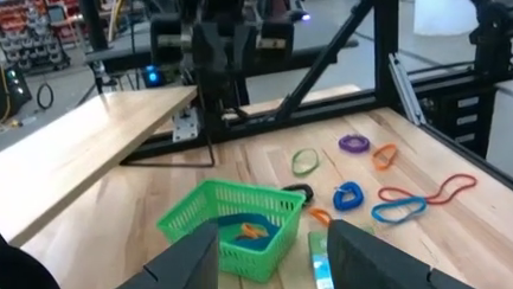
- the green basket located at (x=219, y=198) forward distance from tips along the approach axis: 15 in
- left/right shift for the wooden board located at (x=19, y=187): 10 in to the left
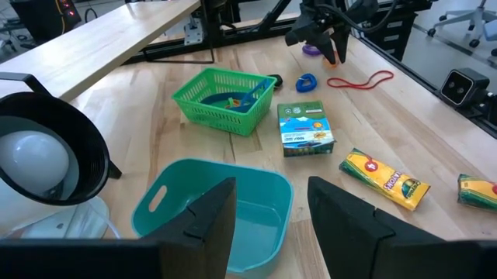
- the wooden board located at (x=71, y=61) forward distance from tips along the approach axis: 11 in
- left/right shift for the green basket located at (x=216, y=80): 3 in to the left
